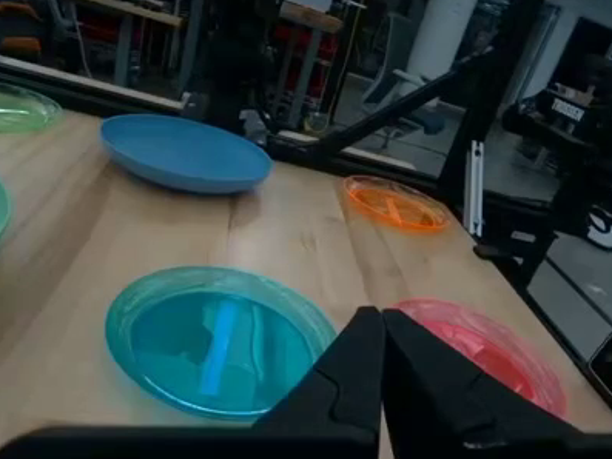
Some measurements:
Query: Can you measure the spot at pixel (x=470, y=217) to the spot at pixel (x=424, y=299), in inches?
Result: ~12.2 in
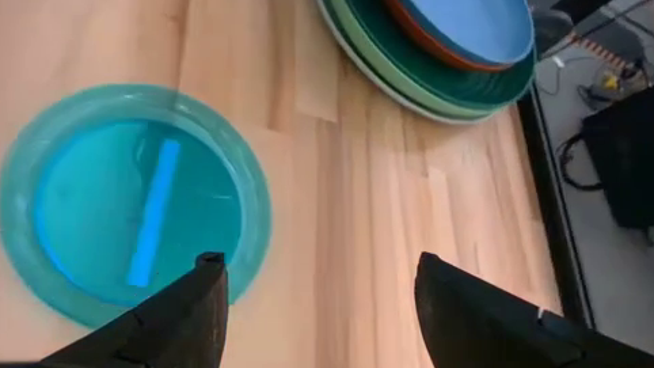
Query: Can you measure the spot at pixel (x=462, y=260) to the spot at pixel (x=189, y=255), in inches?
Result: ~9.4 in
